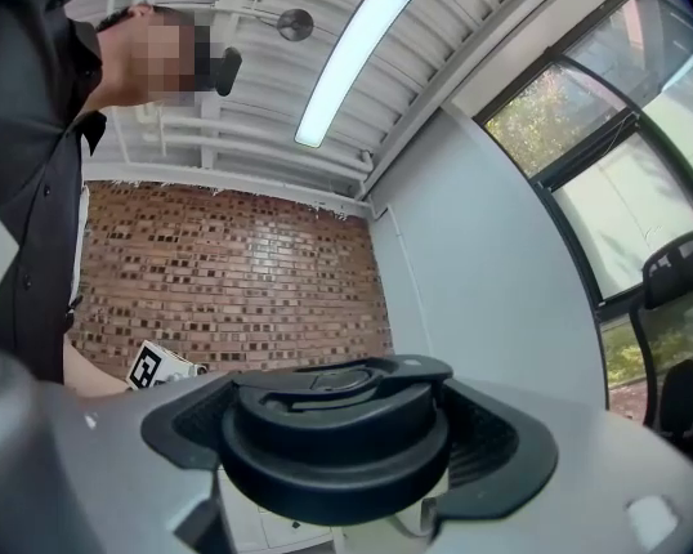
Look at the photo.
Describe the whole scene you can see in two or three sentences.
A round black plastic object that looks like a lid is close to the camera, between grey and black parts on either side. A person in a dark shirt stands at the left, in a room with a brick wall, a plain pale wall and windows on the right. A long light hangs below a white ceiling with exposed pipes.
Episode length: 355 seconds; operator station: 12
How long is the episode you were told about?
The episode is 355 seconds long.
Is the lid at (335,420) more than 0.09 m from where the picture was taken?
no
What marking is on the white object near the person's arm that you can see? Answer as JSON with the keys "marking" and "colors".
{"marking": "blocky square pattern like a printed marker", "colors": ["black", "white"]}
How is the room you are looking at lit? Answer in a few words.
Brightly, by ceiling light and daylight
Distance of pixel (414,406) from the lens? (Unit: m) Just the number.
0.07
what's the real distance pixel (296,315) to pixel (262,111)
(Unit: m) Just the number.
1.67
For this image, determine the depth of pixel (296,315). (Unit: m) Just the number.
1.32
